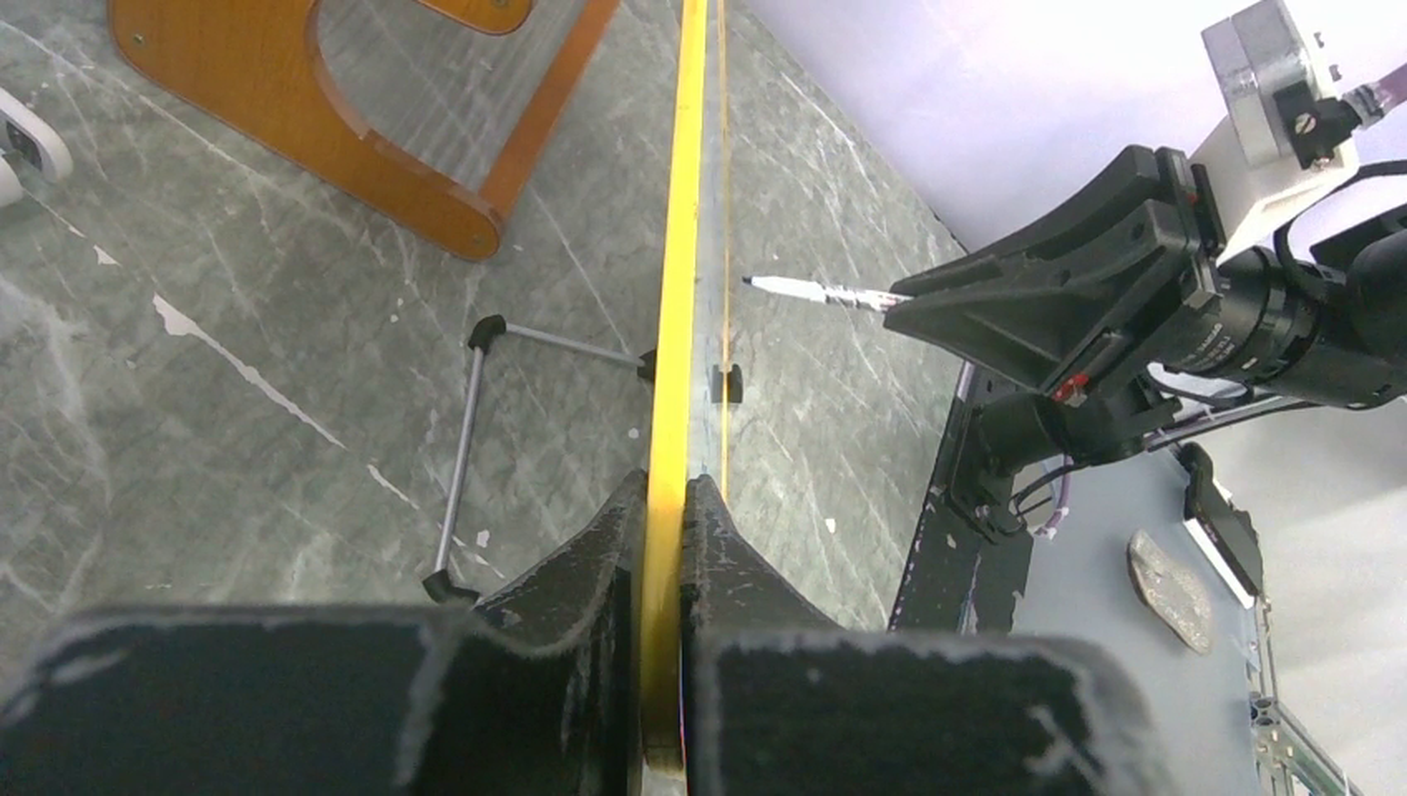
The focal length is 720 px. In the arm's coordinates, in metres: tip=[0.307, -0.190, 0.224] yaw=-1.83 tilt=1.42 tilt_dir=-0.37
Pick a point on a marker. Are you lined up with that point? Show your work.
Marker: pixel (861, 299)
Going straight down, the gripper lands at: (407, 637)
Error right in the image ≈ 0.145 m
Error up in the image ≈ 0.151 m
Image right, in the arm's axes = (cos(yaw), sin(yaw)) = (cos(-1.83), sin(-1.83)) = (-0.256, -0.967)
Image up, in the arm's axes = (-sin(yaw), cos(yaw)) = (0.967, -0.256)
Move = error right * image right + error up * image up = 0.145 * (-0.256, -0.967) + 0.151 * (0.967, -0.256) = (0.109, -0.179) m
Target = tip + move = (0.307, -0.190) + (0.109, -0.179) = (0.416, -0.369) m
Length of the move = sqrt(0.109^2 + (-0.179)^2) = 0.210 m
Lined up (within 0.02 m)? 0.210 >= 0.02, so no
